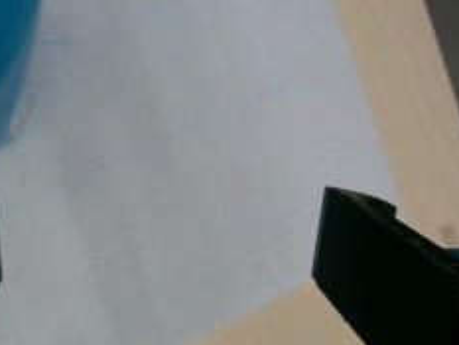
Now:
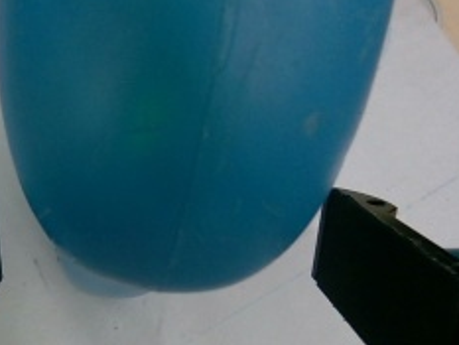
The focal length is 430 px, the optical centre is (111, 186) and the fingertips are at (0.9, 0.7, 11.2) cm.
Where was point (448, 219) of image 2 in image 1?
[277, 115]
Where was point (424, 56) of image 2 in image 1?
out of view
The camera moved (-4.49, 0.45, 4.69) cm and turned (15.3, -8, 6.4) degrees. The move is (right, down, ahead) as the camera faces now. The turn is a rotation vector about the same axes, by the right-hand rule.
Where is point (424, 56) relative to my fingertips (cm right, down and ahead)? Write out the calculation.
In image 1: out of view, so can't triangulate
Depth ~ 24.1 cm
Right of the camera ~ 17.8 cm
Down from the camera ~ -7.4 cm
Offset = (right, down, depth) - fingertips = (17.8, -7.4, 24.1) - (0.9, 0.7, 11.2) = (16.9, -8.1, 12.9) cm
Between the fingers? no
